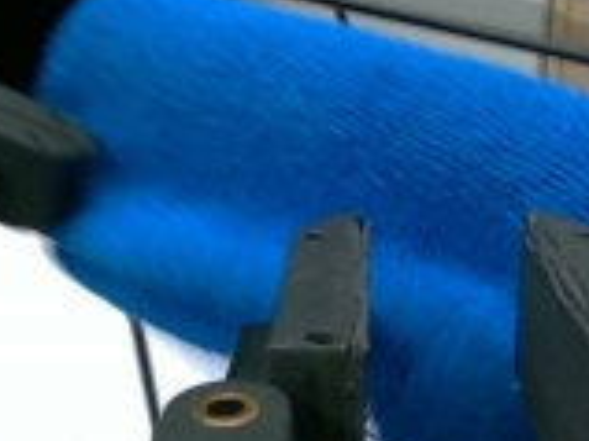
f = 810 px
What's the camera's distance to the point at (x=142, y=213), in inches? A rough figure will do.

approximately 7 inches

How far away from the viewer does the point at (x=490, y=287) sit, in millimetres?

approximately 140 millimetres

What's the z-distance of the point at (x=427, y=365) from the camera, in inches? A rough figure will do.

approximately 5 inches

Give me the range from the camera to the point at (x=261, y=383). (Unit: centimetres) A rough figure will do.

approximately 7 centimetres

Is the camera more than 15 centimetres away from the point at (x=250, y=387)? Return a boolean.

false

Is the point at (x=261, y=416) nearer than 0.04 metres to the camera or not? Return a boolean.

false

